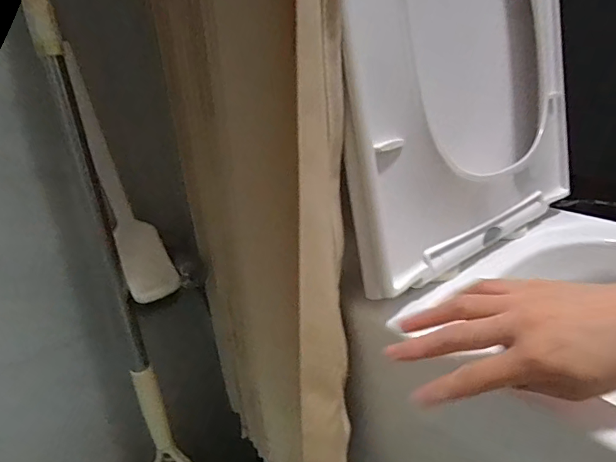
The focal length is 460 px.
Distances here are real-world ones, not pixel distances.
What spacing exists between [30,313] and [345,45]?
16.26 inches

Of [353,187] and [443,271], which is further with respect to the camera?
[443,271]

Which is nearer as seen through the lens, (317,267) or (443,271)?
(317,267)

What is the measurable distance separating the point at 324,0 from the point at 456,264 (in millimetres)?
283

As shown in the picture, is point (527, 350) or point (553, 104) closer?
point (527, 350)

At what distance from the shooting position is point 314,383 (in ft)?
1.26

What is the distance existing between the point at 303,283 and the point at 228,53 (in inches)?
6.98

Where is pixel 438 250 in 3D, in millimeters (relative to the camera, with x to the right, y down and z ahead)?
(127, 19, 450)

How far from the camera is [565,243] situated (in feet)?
1.77

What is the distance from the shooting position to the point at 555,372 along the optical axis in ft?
0.93

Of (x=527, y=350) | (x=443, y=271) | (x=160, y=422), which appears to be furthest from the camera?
(x=160, y=422)

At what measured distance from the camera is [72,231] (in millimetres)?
480

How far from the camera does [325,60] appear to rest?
0.35 meters

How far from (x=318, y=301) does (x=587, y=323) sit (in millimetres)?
180

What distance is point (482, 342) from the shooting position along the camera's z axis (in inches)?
12.17

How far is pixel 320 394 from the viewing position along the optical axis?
1.284ft

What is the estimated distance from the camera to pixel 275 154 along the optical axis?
0.34 m

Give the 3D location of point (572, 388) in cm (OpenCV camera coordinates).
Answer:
(16.4, 9.8, 28.8)

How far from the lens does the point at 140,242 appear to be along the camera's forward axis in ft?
1.60

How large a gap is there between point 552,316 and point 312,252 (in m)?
0.16

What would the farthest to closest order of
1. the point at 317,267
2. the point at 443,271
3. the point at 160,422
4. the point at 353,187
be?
the point at 160,422
the point at 443,271
the point at 353,187
the point at 317,267

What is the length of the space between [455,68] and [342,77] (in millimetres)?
342

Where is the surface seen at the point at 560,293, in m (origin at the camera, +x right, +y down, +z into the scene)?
(0.167, 0.041, 0.306)
